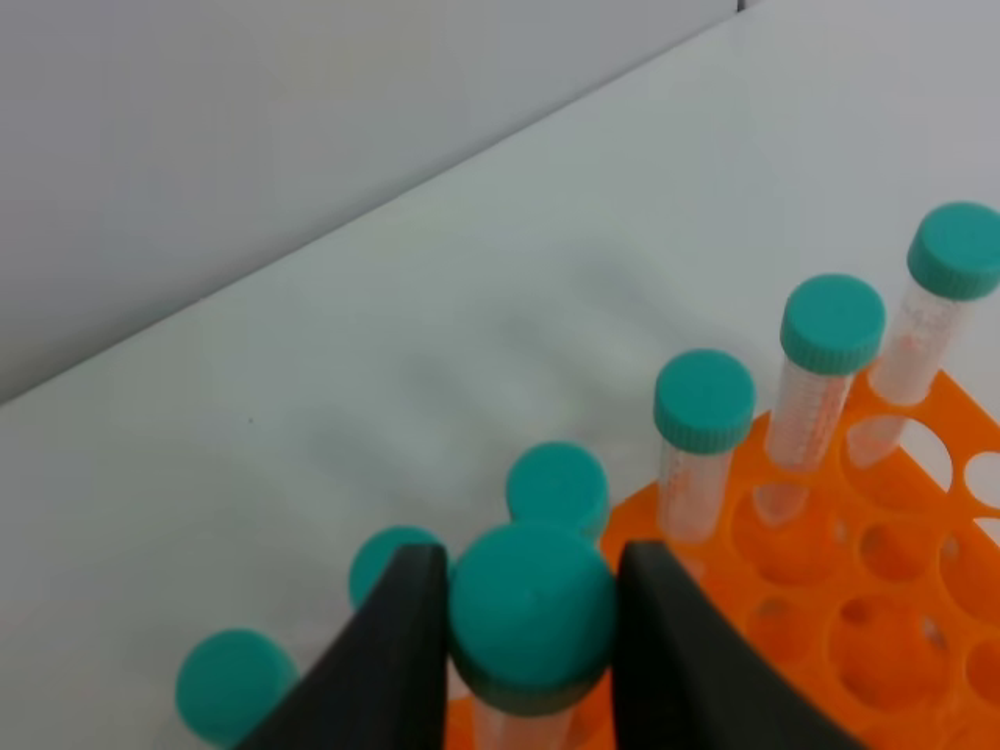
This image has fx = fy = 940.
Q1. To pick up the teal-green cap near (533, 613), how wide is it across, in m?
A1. I'd put it at 0.019 meters.

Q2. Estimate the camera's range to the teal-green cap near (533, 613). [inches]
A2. 4.3 inches from the camera.

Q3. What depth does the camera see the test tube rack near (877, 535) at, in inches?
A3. About 9.9 inches from the camera.

